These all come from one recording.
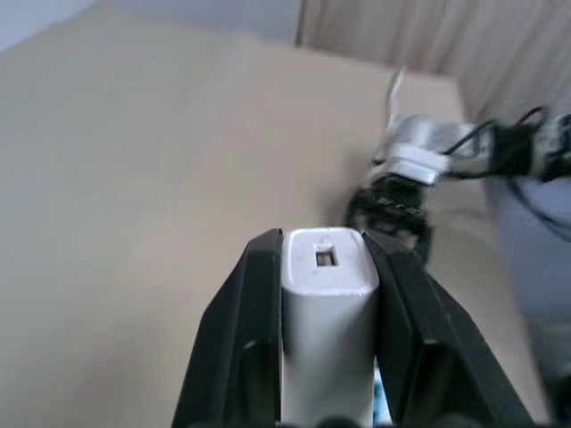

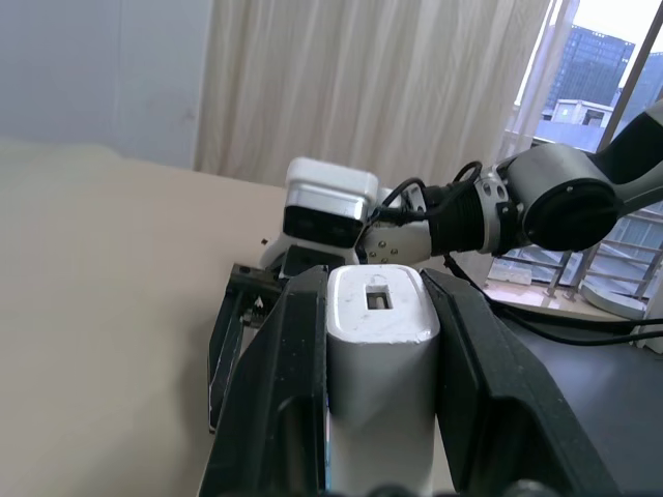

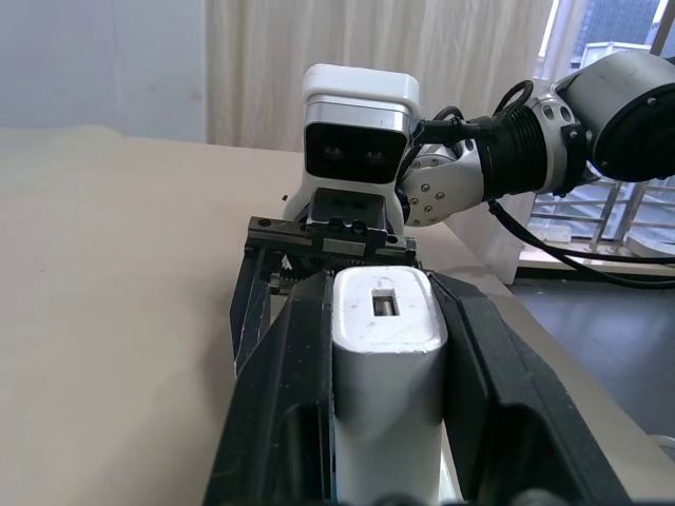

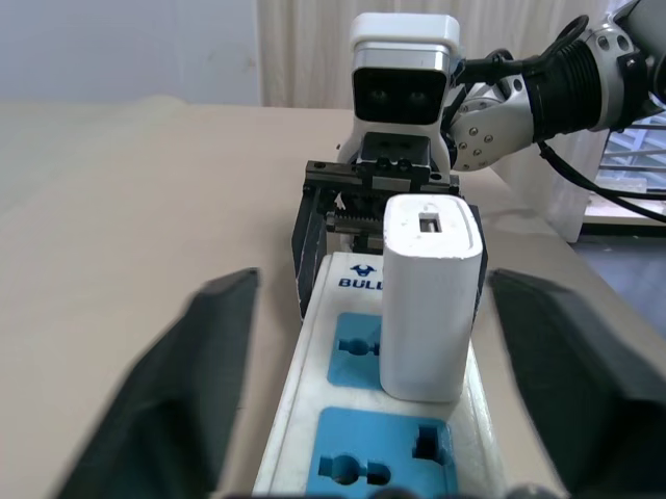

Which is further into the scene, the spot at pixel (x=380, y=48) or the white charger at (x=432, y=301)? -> The spot at pixel (x=380, y=48).
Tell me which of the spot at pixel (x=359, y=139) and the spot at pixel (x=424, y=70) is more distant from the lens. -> The spot at pixel (x=359, y=139).
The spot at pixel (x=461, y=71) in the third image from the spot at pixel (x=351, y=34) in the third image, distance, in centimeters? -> 31.4 cm.
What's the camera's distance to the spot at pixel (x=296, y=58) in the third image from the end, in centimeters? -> 111.0 cm.
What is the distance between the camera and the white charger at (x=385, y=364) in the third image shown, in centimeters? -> 7.4 cm.
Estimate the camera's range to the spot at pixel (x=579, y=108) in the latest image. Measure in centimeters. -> 25.5 cm.
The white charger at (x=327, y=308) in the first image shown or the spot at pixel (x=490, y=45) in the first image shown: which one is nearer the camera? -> The white charger at (x=327, y=308) in the first image shown.
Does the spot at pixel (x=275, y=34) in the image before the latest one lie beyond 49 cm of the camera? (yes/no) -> Yes.
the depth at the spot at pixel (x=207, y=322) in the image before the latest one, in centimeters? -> 22.0 cm.
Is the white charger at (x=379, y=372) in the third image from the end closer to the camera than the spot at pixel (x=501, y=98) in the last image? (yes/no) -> Yes.
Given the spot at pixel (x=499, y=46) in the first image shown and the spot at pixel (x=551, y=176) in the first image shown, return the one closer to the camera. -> The spot at pixel (x=551, y=176) in the first image shown.
